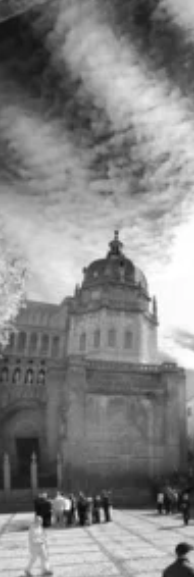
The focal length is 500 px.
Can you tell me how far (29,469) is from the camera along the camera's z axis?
110 ft

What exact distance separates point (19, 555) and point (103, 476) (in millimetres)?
22141

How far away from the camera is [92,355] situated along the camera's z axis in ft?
152

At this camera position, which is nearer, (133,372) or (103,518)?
(103,518)

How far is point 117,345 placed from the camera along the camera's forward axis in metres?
46.8

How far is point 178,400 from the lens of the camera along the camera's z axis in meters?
36.3

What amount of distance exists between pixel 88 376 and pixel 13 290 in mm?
22747

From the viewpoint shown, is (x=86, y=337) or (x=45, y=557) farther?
(x=86, y=337)

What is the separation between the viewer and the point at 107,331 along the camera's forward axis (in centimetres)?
4726

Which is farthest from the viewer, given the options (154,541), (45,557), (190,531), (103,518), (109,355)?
(109,355)

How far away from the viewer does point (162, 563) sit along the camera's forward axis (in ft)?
33.9

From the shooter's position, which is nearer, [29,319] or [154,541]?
[154,541]

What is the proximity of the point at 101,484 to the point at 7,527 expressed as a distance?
1452 cm

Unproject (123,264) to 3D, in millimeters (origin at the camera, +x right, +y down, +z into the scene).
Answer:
(2944, -2173, 53406)

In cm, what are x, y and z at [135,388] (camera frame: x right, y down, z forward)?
(290, 766, 3597)

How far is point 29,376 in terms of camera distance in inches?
1401

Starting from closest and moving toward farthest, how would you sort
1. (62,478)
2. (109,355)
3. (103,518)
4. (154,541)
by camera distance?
(154,541)
(103,518)
(62,478)
(109,355)

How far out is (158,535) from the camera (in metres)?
15.5

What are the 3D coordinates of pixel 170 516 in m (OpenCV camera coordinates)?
(3.56, 11.26, 22.80)

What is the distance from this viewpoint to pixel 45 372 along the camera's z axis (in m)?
34.9

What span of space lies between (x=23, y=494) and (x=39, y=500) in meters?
18.3

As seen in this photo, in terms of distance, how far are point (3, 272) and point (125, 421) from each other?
80.2 ft

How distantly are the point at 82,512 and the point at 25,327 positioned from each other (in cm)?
3258
